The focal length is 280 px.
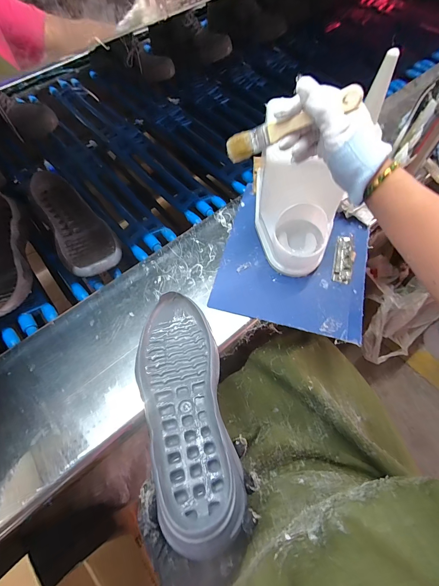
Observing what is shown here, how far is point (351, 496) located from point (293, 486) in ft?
0.497

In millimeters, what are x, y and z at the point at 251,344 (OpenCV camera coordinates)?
(62, 101, 547)

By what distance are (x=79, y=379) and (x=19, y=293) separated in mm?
214

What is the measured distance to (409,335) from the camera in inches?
37.05

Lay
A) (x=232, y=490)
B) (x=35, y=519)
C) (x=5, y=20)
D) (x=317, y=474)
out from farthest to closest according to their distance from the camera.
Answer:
(x=35, y=519)
(x=5, y=20)
(x=317, y=474)
(x=232, y=490)

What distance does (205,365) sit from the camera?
1.280 feet

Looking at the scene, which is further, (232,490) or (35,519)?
(35,519)

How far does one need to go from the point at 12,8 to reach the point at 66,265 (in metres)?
0.559

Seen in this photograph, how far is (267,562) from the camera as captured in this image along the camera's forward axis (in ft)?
0.699

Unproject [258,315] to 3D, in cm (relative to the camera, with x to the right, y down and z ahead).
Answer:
(6.6, 3.8, 46.6)

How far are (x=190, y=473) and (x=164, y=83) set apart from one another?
1.086 m

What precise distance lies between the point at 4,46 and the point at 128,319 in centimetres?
67.8

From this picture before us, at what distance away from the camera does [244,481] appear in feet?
1.020

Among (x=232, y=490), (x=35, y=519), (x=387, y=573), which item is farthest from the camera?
(x=35, y=519)

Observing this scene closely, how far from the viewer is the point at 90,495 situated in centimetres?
81.6

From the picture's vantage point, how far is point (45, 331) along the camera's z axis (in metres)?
0.475

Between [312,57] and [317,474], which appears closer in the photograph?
[317,474]

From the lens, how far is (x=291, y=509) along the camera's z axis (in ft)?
1.120

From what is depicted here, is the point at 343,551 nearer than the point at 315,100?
Yes

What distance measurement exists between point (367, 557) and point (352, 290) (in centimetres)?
37.7

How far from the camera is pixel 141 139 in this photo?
76.6cm

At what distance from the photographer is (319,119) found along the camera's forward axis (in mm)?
295

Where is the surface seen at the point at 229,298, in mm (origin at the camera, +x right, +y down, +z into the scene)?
(18, 10, 482)
